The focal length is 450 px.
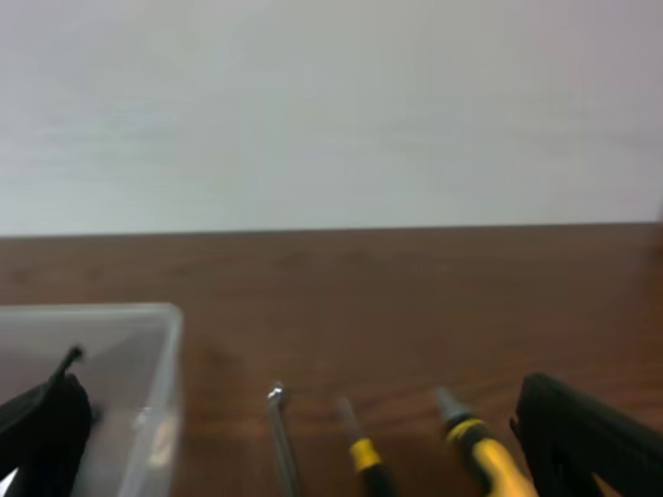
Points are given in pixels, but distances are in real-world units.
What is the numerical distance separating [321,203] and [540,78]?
1.047 ft

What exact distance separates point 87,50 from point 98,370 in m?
0.380

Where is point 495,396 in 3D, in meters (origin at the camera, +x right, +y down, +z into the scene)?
(0.139, 0.127, 0.392)

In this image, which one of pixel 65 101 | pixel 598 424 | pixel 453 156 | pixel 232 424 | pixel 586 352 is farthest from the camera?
pixel 453 156

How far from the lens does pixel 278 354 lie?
0.428 m

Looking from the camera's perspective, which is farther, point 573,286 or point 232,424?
point 573,286

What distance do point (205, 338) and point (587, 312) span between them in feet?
1.338

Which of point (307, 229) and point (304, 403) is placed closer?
point (304, 403)

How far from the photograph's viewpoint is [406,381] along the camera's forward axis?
1.323 feet

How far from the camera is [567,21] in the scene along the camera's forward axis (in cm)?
54.8

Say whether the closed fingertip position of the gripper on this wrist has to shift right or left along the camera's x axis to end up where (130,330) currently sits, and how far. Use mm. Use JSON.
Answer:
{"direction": "left", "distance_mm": 139}

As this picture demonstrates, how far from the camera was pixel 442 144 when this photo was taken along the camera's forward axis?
0.606 metres

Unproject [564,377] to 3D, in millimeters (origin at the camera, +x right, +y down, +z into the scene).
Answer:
(208, 116, 416)

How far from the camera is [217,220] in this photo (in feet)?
2.045

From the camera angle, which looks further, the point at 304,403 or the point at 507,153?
the point at 507,153

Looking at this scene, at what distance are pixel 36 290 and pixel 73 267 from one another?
0.056 metres

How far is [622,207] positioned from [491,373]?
42.6 centimetres

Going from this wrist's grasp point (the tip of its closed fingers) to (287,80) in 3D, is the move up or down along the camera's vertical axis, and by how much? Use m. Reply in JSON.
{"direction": "up", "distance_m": 0.239}

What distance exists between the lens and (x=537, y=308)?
0.507m

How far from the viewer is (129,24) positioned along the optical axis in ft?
1.609

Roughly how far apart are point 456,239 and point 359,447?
1.249 feet

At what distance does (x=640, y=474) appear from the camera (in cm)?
6.8

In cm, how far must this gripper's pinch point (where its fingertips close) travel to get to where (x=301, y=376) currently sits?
32.0

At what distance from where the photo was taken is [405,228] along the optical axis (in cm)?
66.4

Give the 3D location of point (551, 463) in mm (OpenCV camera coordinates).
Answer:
(42, 41, 88)

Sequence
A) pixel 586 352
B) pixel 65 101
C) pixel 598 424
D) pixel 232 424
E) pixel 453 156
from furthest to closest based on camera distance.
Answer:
pixel 453 156 → pixel 65 101 → pixel 586 352 → pixel 232 424 → pixel 598 424

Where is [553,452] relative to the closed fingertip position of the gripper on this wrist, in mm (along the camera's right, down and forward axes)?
(49, 4, -7)
